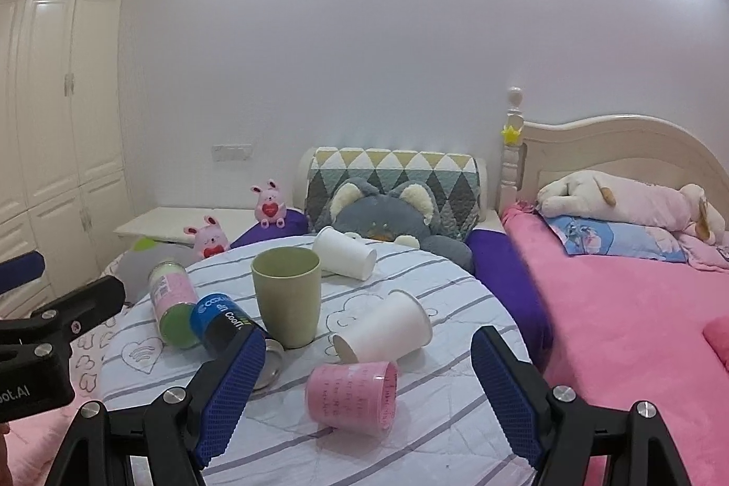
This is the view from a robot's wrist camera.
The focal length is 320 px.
Prompt: Can you confirm whether the green cup at (289, 290) is wider than 16 centimetres?
Options: No | Yes
Response: No

Prompt: Seen from the wrist camera, is moving the cushion at (583, 235) toward the pink cup at (344, 396) a move to the right or to the left?
Options: right | left
Response: left

Prompt: In the photo, is the cushion at (583, 235) right or left of the white paper cup at (396, 327)?
Options: left | right
Response: right

Prompt: Which way must the cushion at (583, 235) move to reach the green cup at (289, 290), left or right?
Options: left | right
Response: left

Prompt: Tell me whether the white paper cup at (396, 327) needs to go down or up in the image to reach the cushion at (583, 235).
Options: up | down
Response: up

Prompt: When the cushion at (583, 235) is moved to the pink cup at (344, 396), is the motion up or down in the image?
Options: up | down
Response: down

Prompt: Which vertical direction in the image is the pink cup at (344, 396) from the green cup at (289, 290)? Answer up or down.
Options: down | up
Response: down

Prompt: The white paper cup at (396, 327) stays put while the cushion at (583, 235) is moved to it. Is that move closer to the camera or farther from the camera?
Options: farther | closer
Response: closer

